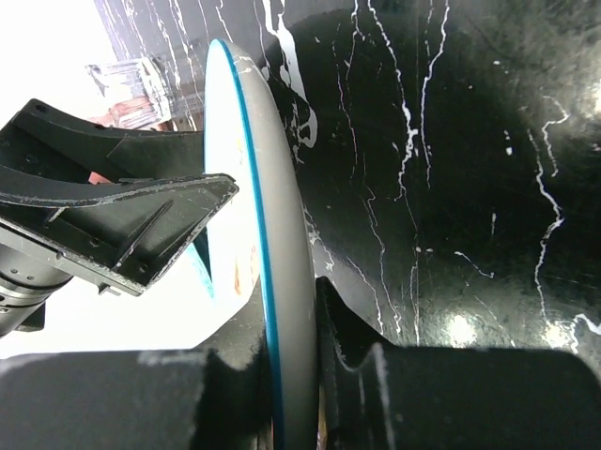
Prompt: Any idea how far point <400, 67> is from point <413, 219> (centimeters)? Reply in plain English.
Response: The real-world distance between point <400, 67> and point <413, 219> is approximately 4.8 centimeters.

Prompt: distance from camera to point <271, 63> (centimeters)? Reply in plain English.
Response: The camera sees point <271, 63> at a depth of 15.8 centimeters.

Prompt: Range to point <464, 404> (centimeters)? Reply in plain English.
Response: The distance from the camera to point <464, 404> is 3.0 centimeters.

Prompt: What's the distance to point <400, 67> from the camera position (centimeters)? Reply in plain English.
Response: Point <400, 67> appears at a camera distance of 9.9 centimeters.

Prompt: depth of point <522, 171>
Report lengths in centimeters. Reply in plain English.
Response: From the viewpoint of this photo, point <522, 171> is 8.2 centimeters away.

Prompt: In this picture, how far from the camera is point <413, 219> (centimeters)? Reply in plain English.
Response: Point <413, 219> sits 12.2 centimeters from the camera.

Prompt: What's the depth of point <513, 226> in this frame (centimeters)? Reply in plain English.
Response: From where the picture was taken, point <513, 226> is about 9.0 centimeters away.

